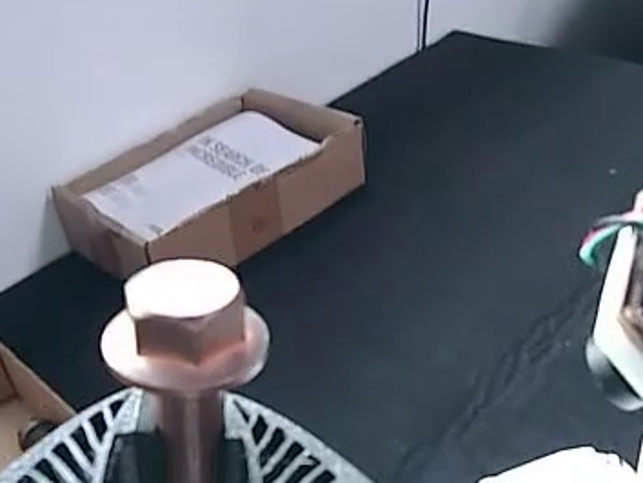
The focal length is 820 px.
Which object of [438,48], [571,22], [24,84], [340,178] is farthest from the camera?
[571,22]

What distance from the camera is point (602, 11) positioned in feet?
3.32

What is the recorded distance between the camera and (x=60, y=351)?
0.51 meters

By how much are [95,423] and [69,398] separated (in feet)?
1.26

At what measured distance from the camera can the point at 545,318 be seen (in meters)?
0.48

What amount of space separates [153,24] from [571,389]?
360 mm

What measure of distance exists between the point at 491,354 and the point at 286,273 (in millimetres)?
154

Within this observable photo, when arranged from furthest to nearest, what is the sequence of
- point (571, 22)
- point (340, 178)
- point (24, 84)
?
point (571, 22) > point (340, 178) > point (24, 84)

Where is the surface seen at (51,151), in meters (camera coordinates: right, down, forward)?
(-0.179, -0.060, 0.538)

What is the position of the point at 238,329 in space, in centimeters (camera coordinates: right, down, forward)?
(-1.1, 1.2, 11.0)

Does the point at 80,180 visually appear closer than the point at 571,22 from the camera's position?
Yes

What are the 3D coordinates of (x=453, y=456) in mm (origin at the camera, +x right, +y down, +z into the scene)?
(65, 107, 408)

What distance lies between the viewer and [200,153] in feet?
1.98

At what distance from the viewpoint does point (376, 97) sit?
76.7cm

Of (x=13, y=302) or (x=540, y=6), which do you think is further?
(x=540, y=6)

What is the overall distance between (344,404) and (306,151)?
21.1 cm

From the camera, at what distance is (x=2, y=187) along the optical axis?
0.52 metres

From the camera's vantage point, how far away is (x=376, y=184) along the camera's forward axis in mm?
636

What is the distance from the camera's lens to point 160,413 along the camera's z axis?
0.374ft

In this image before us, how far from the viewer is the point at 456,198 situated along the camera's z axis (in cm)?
60.5

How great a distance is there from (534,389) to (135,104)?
12.99 inches

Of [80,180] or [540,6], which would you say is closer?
[80,180]

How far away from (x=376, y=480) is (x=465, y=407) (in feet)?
0.22
